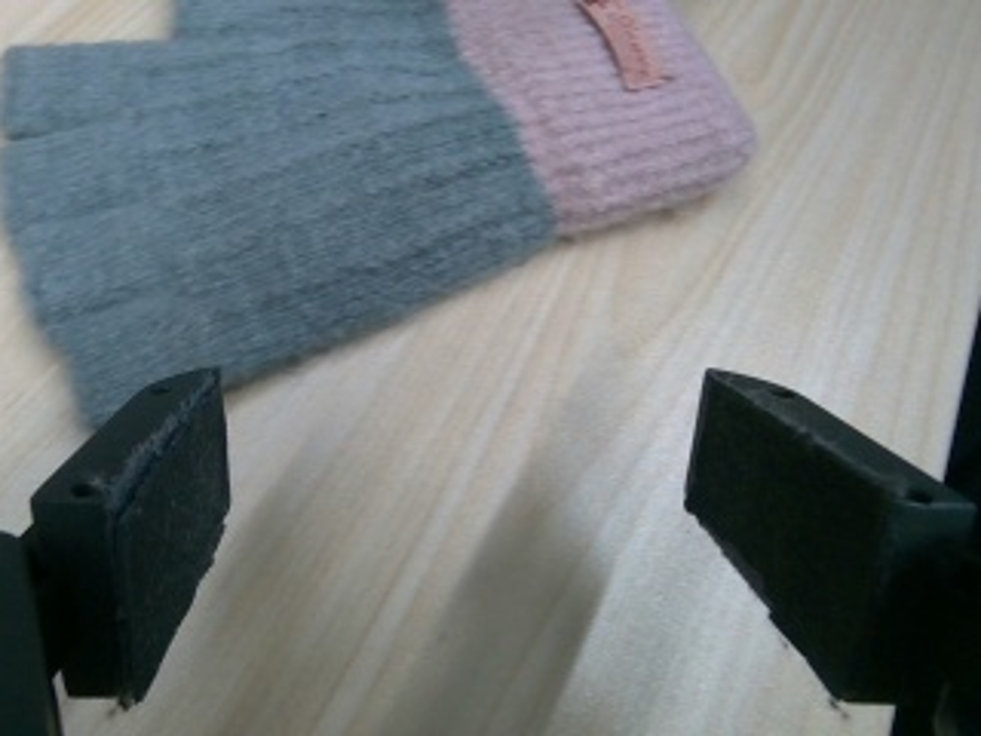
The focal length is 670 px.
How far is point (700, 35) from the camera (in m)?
0.182
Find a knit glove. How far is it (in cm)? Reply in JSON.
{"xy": [286, 173], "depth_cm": 14.6}
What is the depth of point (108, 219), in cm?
14.0
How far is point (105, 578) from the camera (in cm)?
6.4
